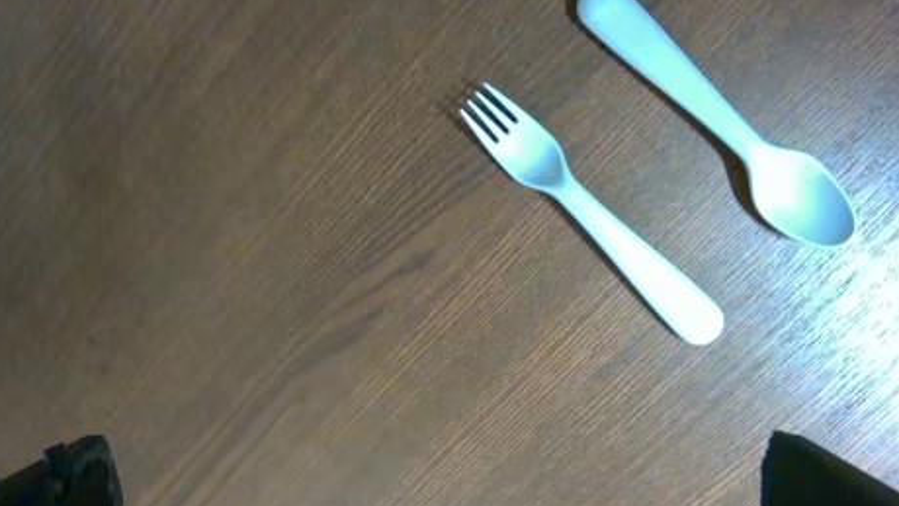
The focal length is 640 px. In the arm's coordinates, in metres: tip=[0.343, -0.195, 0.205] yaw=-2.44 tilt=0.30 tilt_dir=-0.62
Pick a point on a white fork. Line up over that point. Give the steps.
White fork: pixel (514, 137)
Going straight down, the gripper lands at: (460, 252)
Offset right in the image ≈ 0.025 m
Offset up in the image ≈ 0.054 m
Image right, in the arm's axes = (cos(yaw), sin(yaw)) = (cos(-2.44), sin(-2.44)) = (-0.764, -0.645)
Image up, in the arm's axes = (-sin(yaw), cos(yaw)) = (0.645, -0.764)
Move = offset right × image right + offset up × image up = 0.025 × (-0.764, -0.645) + 0.054 × (0.645, -0.764) = (0.016, -0.057) m
New position = tip + move = (0.343, -0.195) + (0.016, -0.057) = (0.359, -0.252) m
Distance to move = √(0.016² + (-0.057)²) = 0.059 m
Lined up already (within 0.02 m)? 0.059 ≥ 0.02, so no
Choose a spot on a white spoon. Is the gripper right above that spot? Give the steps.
White spoon: pixel (802, 200)
Going straight down, the gripper lands at: (460, 252)
Offset right in the image ≈ 0.154 m
Offset up in the image ≈ 0.027 m
Image right, in the arm's axes = (cos(yaw), sin(yaw)) = (cos(-2.44), sin(-2.44)) = (-0.764, -0.645)
Image up, in the arm's axes = (-sin(yaw), cos(yaw)) = (0.645, -0.764)
Move = offset right × image right + offset up × image up = 0.154 × (-0.764, -0.645) + 0.027 × (0.645, -0.764) = (-0.100, -0.120) m
New position = tip + move = (0.343, -0.195) + (-0.100, -0.120) = (0.243, -0.315) m
Distance to move = √((-0.100)² + (-0.120)²) = 0.156 m
Lined up (within 0.02 m)? 0.156 ≥ 0.02, so no
